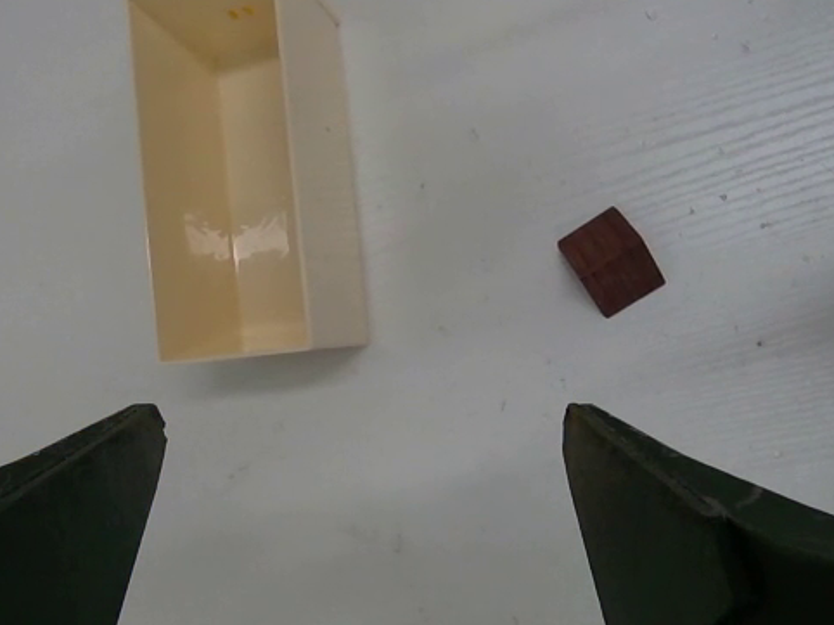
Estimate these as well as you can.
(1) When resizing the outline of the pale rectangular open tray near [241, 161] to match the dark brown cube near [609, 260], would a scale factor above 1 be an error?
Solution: yes
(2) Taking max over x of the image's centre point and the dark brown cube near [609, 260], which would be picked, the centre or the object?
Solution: the object
